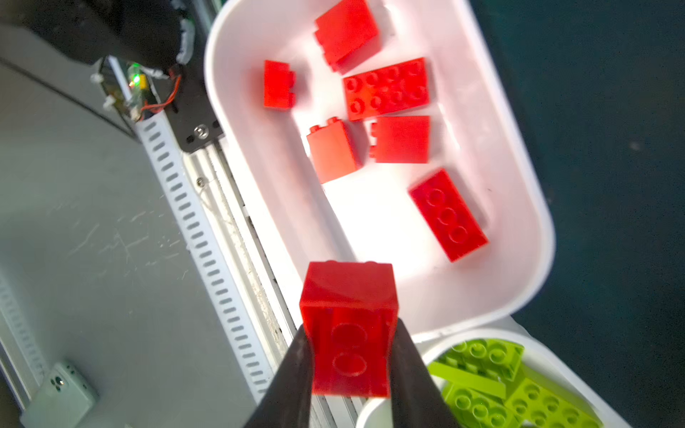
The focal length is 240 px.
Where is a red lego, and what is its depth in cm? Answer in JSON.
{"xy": [348, 300], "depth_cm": 7.2}
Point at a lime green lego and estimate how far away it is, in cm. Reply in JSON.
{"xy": [541, 402], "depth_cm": 17.9}
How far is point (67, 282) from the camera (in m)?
0.32
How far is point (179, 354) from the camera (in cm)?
30.1
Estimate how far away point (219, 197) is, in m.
0.25
